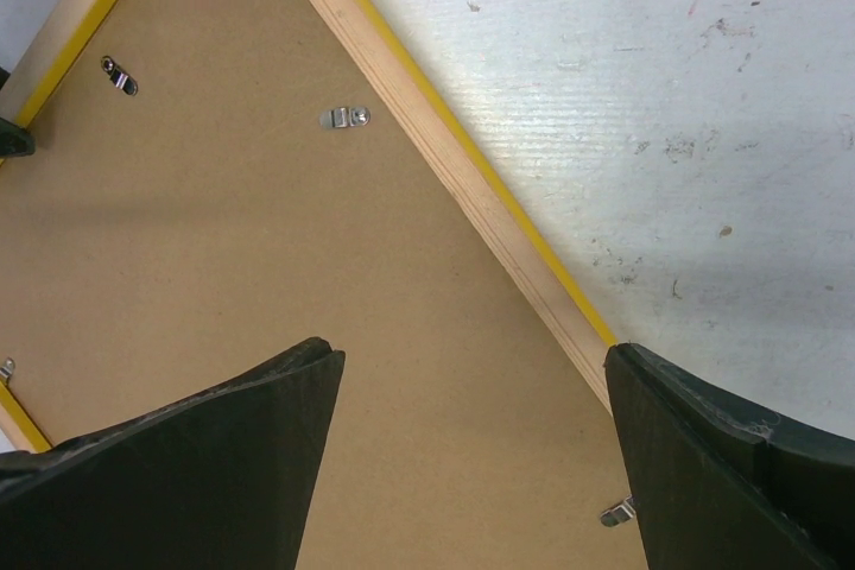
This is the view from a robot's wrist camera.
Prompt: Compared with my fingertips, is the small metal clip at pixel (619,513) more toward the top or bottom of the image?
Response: bottom

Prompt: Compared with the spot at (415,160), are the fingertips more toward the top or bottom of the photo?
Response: bottom

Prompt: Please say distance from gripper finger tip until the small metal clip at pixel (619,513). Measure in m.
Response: 0.128 m

